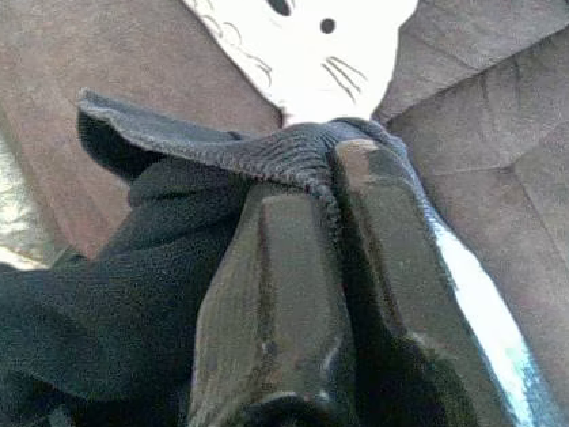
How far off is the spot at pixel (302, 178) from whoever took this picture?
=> 8 cm.
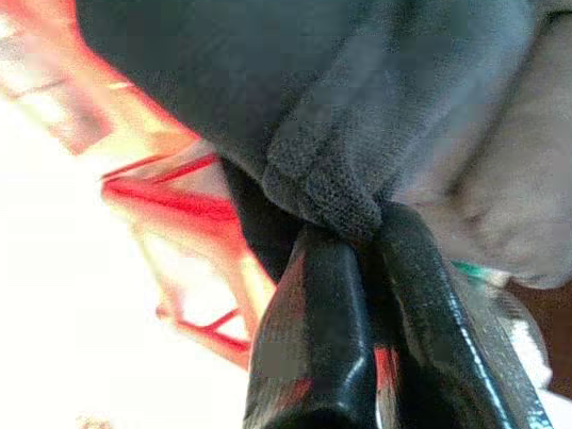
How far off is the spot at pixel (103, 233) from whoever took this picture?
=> 81 cm.
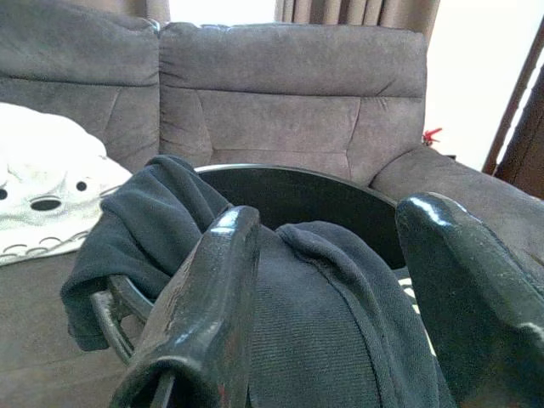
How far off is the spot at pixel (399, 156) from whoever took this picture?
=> 115 cm.
